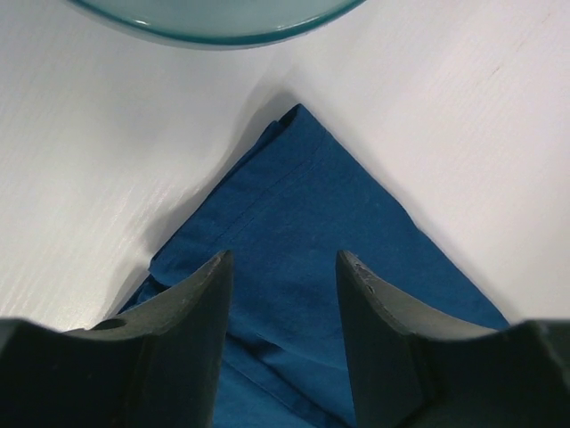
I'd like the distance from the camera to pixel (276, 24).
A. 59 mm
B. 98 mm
B
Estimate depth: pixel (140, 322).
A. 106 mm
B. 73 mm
B
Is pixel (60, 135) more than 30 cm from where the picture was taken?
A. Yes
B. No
B
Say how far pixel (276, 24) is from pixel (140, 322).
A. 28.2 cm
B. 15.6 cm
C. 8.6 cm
C
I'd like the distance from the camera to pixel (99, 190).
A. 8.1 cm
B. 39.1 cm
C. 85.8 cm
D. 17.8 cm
D
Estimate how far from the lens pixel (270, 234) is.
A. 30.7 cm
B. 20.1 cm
B
